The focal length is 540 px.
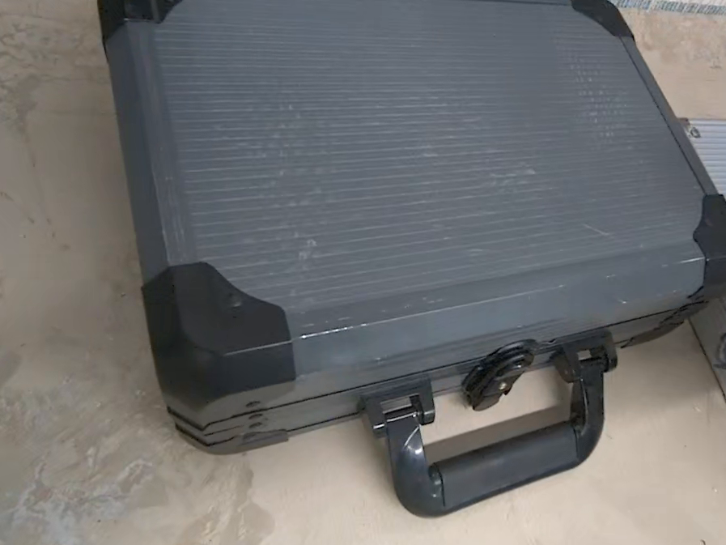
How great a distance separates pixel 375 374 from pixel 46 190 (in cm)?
22.5

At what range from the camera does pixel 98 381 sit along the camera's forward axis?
29.7 cm

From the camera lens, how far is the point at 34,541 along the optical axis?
0.850 ft

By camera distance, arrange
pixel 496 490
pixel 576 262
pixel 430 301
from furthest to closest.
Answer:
pixel 496 490
pixel 576 262
pixel 430 301

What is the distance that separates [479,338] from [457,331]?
0.040ft

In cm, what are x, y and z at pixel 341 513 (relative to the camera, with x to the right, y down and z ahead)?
(-1.0, 11.7, 27.8)

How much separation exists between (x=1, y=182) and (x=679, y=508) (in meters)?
0.434

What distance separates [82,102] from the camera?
383mm

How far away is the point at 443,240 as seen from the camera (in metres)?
0.248

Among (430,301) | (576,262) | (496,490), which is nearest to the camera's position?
(430,301)

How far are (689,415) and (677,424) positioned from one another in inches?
0.57

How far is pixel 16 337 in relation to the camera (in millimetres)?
304

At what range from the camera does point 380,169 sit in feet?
0.857

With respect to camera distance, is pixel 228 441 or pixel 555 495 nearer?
pixel 228 441

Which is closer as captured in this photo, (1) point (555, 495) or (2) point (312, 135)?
(2) point (312, 135)

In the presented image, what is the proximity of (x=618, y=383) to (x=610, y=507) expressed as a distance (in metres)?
0.080

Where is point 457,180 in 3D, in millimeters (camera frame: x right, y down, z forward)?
(47, -41, 266)

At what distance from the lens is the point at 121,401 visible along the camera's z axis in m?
0.294

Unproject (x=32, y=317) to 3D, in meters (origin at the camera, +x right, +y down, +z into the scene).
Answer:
(-0.162, 0.024, 0.310)

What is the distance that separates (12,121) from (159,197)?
18.7 centimetres

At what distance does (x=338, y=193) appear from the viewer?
0.250 metres

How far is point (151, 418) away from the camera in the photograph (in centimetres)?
29.1

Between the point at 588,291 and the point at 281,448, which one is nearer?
the point at 588,291
